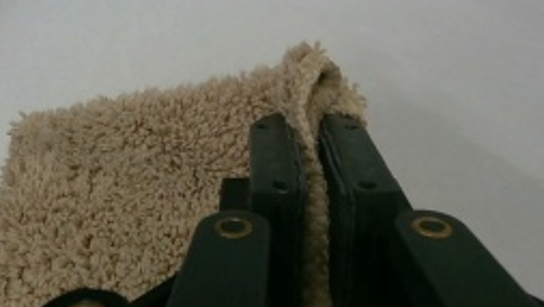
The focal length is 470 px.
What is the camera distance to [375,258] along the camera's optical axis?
77 millimetres

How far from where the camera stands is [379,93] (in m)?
0.15

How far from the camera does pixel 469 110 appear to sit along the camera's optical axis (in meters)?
0.14

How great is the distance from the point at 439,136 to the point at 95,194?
10.0cm

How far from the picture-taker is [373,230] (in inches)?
2.98

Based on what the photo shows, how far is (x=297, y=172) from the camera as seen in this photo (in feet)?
0.28

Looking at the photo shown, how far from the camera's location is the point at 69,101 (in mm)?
176

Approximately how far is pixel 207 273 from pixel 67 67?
15.2 centimetres

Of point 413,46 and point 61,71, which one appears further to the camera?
point 61,71

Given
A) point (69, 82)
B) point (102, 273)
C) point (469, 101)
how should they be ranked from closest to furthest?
point (102, 273), point (469, 101), point (69, 82)

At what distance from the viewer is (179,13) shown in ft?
0.60

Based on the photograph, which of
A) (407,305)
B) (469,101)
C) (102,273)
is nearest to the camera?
(407,305)

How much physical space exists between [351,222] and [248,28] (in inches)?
4.50

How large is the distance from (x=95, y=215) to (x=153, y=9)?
99 mm

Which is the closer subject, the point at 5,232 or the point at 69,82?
the point at 5,232

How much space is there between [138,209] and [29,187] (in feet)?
0.14

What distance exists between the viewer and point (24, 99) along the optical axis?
0.18m

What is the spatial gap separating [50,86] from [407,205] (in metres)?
0.16

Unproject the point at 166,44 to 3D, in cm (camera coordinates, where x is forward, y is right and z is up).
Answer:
(17.7, -4.1, 4.2)

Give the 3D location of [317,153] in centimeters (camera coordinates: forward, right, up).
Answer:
(9.1, 0.9, 0.0)

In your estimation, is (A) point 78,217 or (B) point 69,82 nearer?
(A) point 78,217

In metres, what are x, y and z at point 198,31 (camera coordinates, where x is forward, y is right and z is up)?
(0.177, -0.028, 0.047)

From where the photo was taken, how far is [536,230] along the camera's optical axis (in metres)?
0.12
